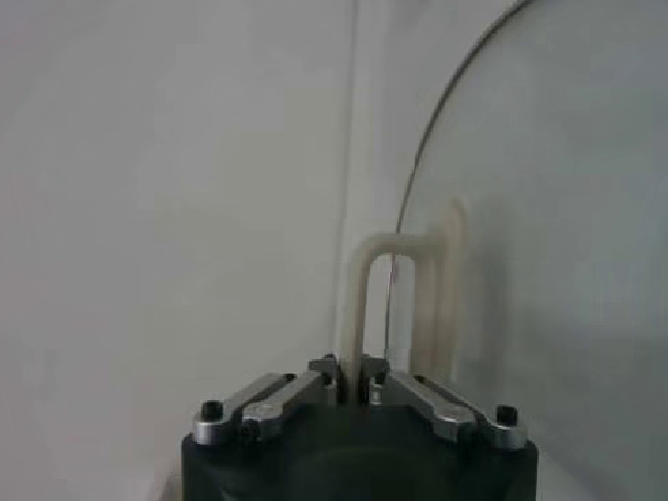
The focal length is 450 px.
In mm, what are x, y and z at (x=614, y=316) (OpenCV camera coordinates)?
(100, 24, 159)

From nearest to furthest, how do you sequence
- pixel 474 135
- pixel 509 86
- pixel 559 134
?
pixel 559 134
pixel 509 86
pixel 474 135

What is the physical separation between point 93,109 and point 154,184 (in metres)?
0.111

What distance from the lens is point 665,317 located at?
135mm

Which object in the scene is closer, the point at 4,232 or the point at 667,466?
the point at 667,466

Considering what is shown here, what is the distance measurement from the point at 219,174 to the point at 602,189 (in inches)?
17.76

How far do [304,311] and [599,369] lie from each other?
416 mm

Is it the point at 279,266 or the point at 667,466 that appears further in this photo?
the point at 279,266

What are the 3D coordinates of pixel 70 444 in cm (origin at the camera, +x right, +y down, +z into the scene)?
(-32.4, 23.8, 54.0)

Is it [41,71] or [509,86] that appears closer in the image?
[509,86]

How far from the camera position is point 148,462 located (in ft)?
1.805

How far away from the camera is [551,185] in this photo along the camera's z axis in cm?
18.7

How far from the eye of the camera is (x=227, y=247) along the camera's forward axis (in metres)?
0.545

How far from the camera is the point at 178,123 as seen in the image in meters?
0.531

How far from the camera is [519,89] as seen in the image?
21.2 cm

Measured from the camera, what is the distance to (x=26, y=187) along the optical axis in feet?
1.704

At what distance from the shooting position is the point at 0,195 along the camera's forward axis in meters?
0.517

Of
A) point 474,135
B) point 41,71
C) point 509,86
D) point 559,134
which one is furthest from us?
point 41,71

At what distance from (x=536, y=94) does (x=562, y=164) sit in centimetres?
3.8

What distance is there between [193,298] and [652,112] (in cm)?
49.7

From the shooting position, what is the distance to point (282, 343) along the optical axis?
559mm

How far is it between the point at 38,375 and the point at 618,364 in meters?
0.603

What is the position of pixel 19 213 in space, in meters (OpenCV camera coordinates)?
(-0.371, -0.044, 0.520)
